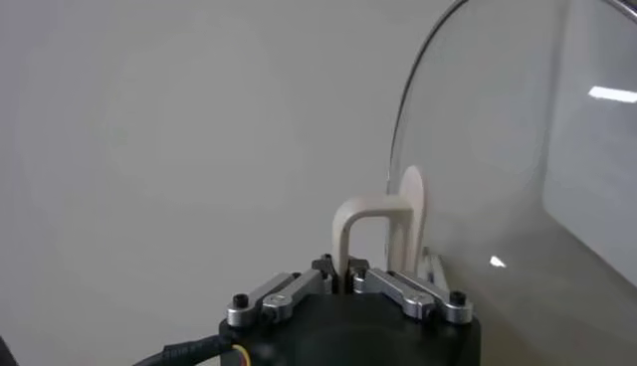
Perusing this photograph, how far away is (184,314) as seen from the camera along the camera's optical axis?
32.70 inches

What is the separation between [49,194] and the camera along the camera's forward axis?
777 mm

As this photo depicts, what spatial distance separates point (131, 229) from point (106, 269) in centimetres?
15.9

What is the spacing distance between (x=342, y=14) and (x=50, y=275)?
986mm

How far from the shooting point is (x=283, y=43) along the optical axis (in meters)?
0.561

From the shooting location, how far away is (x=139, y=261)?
0.798m

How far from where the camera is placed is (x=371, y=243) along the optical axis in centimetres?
67.6

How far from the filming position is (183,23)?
578 millimetres

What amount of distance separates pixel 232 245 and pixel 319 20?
489 mm

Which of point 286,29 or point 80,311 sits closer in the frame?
point 286,29

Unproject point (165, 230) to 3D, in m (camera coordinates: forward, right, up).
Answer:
(0.751, -0.360, -0.102)

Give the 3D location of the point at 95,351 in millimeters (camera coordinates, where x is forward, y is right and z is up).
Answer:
(946, -663, -484)

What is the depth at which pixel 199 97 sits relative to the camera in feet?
2.043

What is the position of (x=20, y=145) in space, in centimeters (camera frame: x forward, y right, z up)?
(74.5, -69.3, 9.3)

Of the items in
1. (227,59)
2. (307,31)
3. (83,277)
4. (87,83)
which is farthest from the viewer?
(83,277)

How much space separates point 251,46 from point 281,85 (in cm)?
8.3

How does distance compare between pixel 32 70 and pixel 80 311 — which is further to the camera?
pixel 80 311

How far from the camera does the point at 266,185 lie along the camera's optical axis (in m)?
0.661

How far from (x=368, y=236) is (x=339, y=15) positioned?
0.412 metres

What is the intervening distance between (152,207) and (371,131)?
51.5cm

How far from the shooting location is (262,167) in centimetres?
64.9

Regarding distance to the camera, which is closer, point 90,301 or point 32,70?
point 32,70

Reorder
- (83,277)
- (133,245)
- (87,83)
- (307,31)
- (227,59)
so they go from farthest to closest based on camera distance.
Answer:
(83,277) → (133,245) → (87,83) → (227,59) → (307,31)
